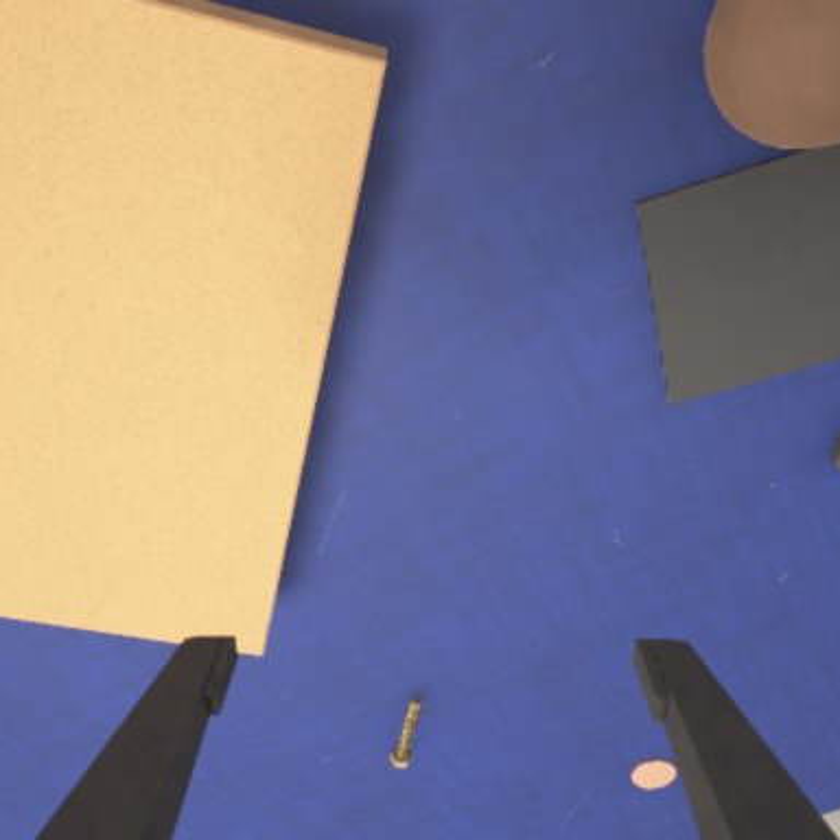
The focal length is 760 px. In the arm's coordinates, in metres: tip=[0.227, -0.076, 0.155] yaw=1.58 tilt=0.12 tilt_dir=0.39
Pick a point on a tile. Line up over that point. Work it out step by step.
Tile: at (773, 265)
Where the gripper would land: (416, 372)
Gap right in the image ≈ 0.095 m
Gap up in the image ≈ 0.030 m
Image right, in the arm's axes = (cos(yaw), sin(yaw)) = (cos(1.58), sin(1.58)) = (-0.009, 1.000)
Image up, in the arm's axes = (-sin(yaw), cos(yaw)) = (-1.000, -0.009)
Move = gap right * image right + gap up * image up = 0.095 * (-0.009, 1.000) + 0.030 * (-1.000, -0.009) = (-0.031, 0.095) m
Target = tip + move = (0.227, -0.076) + (-0.031, 0.095) = (0.196, 0.019) m
Distance to move = sqrt((-0.031)^2 + 0.095^2) = 0.100 m
Already lined up (within 0.02 m)? 0.100 >= 0.02, so no
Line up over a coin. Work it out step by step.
Coin: at (652, 773)
Where the gripper would land: (416, 372)
Gap right in the image ≈ 0.096 m
Gap up in the image ≈ -0.191 m
Image right, in the arm's axes = (cos(yaw), sin(yaw)) = (cos(1.58), sin(1.58)) = (-0.009, 1.000)
Image up, in the arm's axes = (-sin(yaw), cos(yaw)) = (-1.000, -0.009)
Move = gap right * image right + gap up * image up = 0.096 * (-0.009, 1.000) + (-0.191) * (-1.000, -0.009) = (0.190, 0.098) m
Target = tip + move = (0.227, -0.076) + (0.190, 0.098) = (0.417, 0.022) m
Distance to move = sqrt(0.190^2 + 0.098^2) = 0.214 m
Already lined up (within 0.02 m)? 0.214 >= 0.02, so no
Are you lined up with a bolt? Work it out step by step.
Bolt: at (410, 725)
Where the gripper would land: (416, 372)
Gap right in the image ≈ -0.004 m
Gap up in the image ≈ -0.150 m
Image right, in the arm's axes = (cos(yaw), sin(yaw)) = (cos(1.58), sin(1.58)) = (-0.009, 1.000)
Image up, in the arm's axes = (-sin(yaw), cos(yaw)) = (-1.000, -0.009)
Move = gap right * image right + gap up * image up = -0.004 * (-0.009, 1.000) + (-0.150) * (-1.000, -0.009) = (0.150, -0.003) m
Target = tip + move = (0.227, -0.076) + (0.150, -0.003) = (0.377, -0.079) m
Distance to move = sqrt(0.150^2 + (-0.003)^2) = 0.150 m
Lined up (within 0.02 m)? 0.150 >= 0.02, so no
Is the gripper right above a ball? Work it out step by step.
Ball: at (817, 64)
Where the gripper would land: (416, 372)
Gap right in the image ≈ 0.075 m
Gap up in the image ≈ 0.084 m
Image right, in the arm's axes = (cos(yaw), sin(yaw)) = (cos(1.58), sin(1.58)) = (-0.009, 1.000)
Image up, in the arm's axes = (-sin(yaw), cos(yaw)) = (-1.000, -0.009)
Move = gap right * image right + gap up * image up = 0.075 * (-0.009, 1.000) + 0.084 * (-1.000, -0.009) = (-0.085, 0.074) m
Target = tip + move = (0.227, -0.076) + (-0.085, 0.074) = (0.142, -0.002) m
Distance to move = sqrt((-0.085)^2 + 0.074^2) = 0.113 m
Lined up (within 0.02 m)? 0.113 >= 0.02, so no
